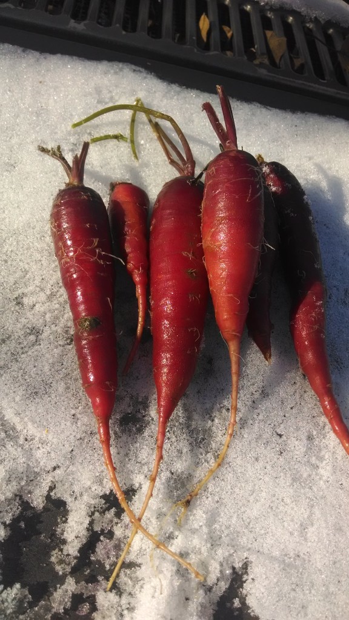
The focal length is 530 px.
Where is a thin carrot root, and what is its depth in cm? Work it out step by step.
Pixel: (228, 437)
Endpoints: (180, 524), (239, 344)
Apparent size = sqrt((239 - 180)^2 + (524 - 344)^2) = 189 px
True size ≈ 9.4 cm
Depth = focal length * true size / apparent size = 530 * 9.4 / 189 = 26.4 cm
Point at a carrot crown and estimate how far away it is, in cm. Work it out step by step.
Pixel: (228, 122)
Endpoints: (217, 86), (230, 150)
Apparent size = sqrt((230 - 217)^2 + (150 - 86)^2) = 65 px
True size ≈ 3.9 cm
Depth = focal length * true size / apparent size = 530 * 3.9 / 65 = 31.8 cm
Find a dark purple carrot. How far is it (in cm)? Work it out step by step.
Pixel: (175, 297)
Endpoints: (108, 587), (186, 145)
Apparent size = sqrt((186 - 108)^2 + (587 - 145)^2) = 449 px
True size ≈ 24.5 cm
Depth = focal length * true size / apparent size = 530 * 24.5 / 449 = 28.9 cm
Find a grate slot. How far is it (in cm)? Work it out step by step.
Pixel: (301, 43)
Endpoints: (293, 13), (309, 74)
Apparent size = sqrt((309 - 293)^2 + (74 - 13)^2) = 63 px
True size ≈ 4.9 cm
Depth = focal length * true size / apparent size = 530 * 4.9 / 63 = 41.2 cm
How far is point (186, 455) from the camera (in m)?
0.278
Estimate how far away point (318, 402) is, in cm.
30.0
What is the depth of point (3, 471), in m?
0.265
